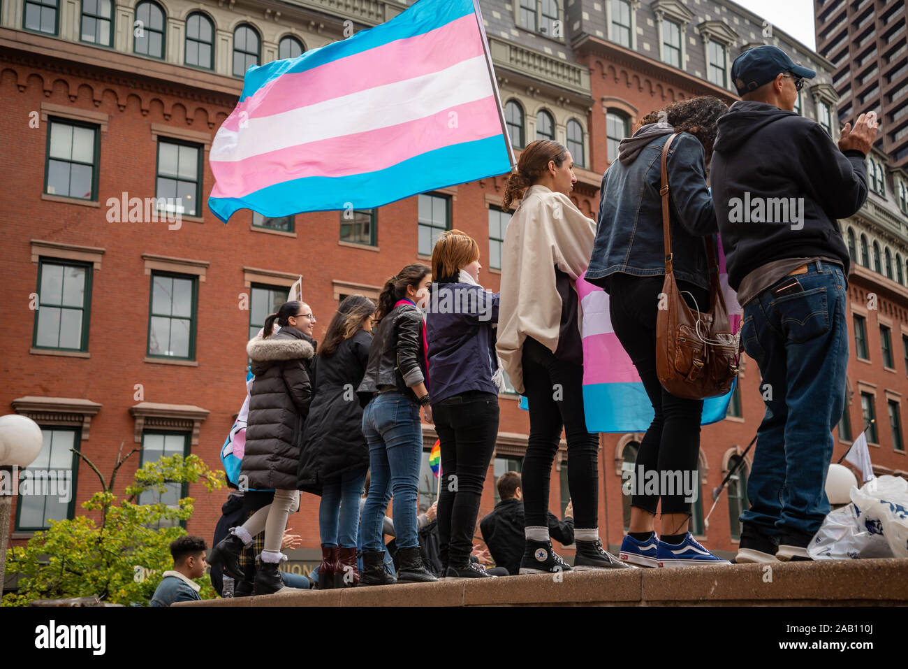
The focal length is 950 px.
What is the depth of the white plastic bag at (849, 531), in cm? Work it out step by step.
Edges: (808, 552), (890, 549)
Actual span ≈ 33.1 cm
Span in pixels = sqrt((890 - 808)^2 + (552 - 549)^2) = 82 px
Distance = focal length * actual span / span in pixels = 950 * 33.1 / 82 = 383.5 cm
